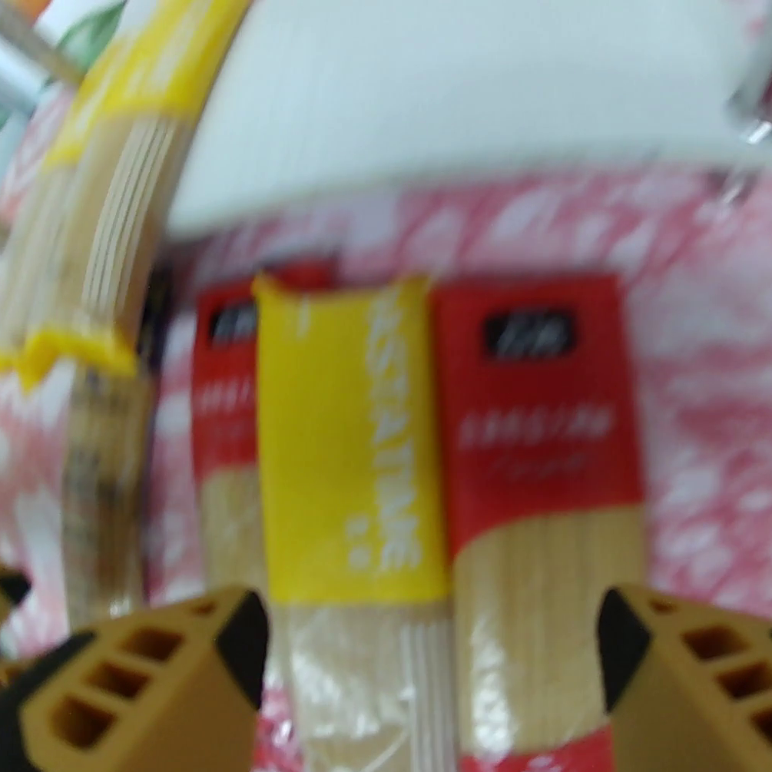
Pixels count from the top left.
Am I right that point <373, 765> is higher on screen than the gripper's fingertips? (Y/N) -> N.
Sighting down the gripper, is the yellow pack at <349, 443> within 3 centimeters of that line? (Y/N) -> N
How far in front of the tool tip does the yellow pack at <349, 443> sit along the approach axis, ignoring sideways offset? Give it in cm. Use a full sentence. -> For the fingertips to be even with the yellow pack at <349, 443>, the arm must advance 12.1 centimeters.
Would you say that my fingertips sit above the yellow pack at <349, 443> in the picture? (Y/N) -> N.
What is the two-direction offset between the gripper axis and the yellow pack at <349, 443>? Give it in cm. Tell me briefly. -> Move 3.7 centimeters to the left and 4.1 centimeters down.
